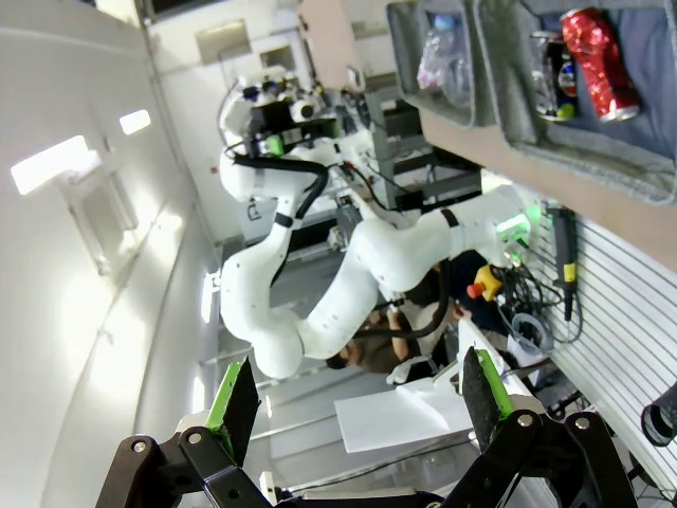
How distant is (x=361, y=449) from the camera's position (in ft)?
2.71

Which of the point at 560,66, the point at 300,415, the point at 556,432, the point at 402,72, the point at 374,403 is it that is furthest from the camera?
the point at 300,415

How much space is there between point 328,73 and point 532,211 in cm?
157.0

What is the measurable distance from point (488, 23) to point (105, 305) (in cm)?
255.9

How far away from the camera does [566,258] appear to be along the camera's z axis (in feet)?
2.27

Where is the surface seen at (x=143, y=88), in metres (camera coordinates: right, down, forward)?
(-2.419, -2.196, 4.062)

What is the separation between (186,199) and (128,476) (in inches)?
203.16

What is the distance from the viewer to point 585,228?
0.65 metres

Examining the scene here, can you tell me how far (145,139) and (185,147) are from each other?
140.9cm

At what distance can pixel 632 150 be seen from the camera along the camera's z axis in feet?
1.10

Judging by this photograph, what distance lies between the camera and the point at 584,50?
0.31 m

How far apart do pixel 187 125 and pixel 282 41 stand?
182.3 cm

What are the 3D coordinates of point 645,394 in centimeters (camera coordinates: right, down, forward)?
(59.6, 25.1, 54.0)

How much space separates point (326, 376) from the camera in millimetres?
3673

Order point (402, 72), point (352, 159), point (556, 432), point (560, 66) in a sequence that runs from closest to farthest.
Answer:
point (556, 432), point (560, 66), point (402, 72), point (352, 159)

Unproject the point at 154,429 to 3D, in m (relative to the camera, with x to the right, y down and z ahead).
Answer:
(-1.264, 1.147, 2.312)

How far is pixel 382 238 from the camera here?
2.681ft

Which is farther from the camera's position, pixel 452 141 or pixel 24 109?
pixel 24 109

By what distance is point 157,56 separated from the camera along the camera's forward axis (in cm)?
466.1

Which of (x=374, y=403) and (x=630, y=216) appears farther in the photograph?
(x=374, y=403)

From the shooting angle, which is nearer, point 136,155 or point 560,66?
point 560,66

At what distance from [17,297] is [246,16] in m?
4.95

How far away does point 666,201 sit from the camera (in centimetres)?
25.2
